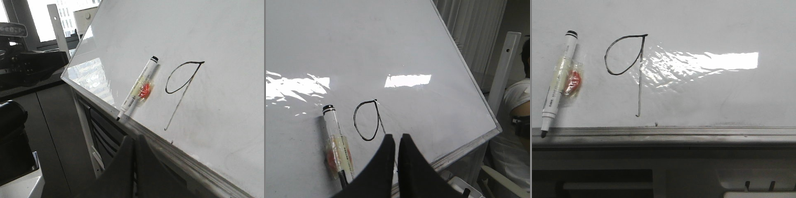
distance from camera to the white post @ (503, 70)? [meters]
0.664 m.
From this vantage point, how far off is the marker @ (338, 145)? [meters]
0.232 m.
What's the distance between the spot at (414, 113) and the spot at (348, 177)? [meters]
0.196 m.
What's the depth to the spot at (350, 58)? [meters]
0.338 m.
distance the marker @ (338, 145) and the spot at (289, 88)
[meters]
0.090 m.
